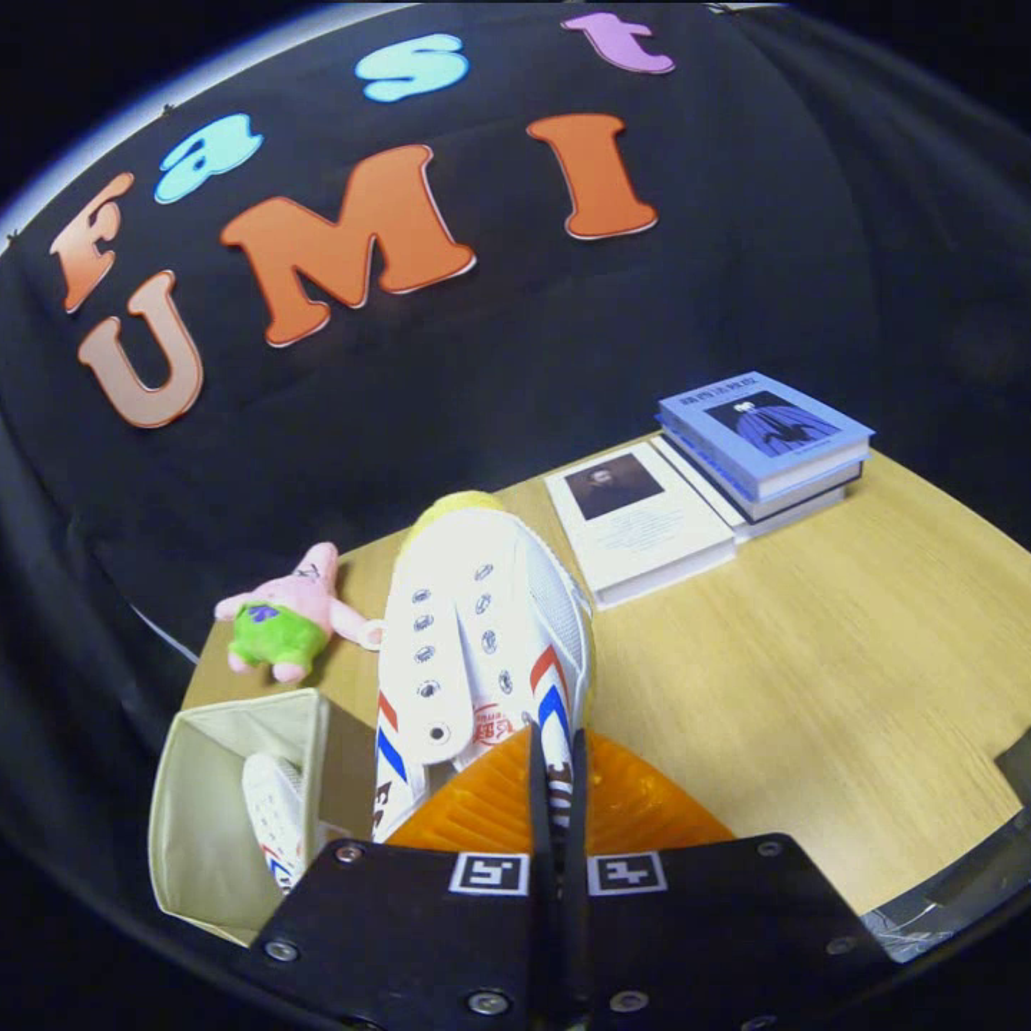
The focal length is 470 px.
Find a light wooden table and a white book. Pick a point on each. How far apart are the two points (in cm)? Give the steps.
Light wooden table: pixel (862, 643), depth ≈ 33.7 cm
White book: pixel (639, 523), depth ≈ 52.8 cm
Gap across the image ≈ 21.2 cm
Depth gap = 52.8 − 33.7 = 19.1 cm
Straight-line distance = √(gap across the image² + depth gap²) = √(21.2² + 19.1²) = 28.5 cm
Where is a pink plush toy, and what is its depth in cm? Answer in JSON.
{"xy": [295, 617], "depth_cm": 49.2}
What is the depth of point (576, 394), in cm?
77.0
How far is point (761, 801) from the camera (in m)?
0.261
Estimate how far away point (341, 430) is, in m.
0.721
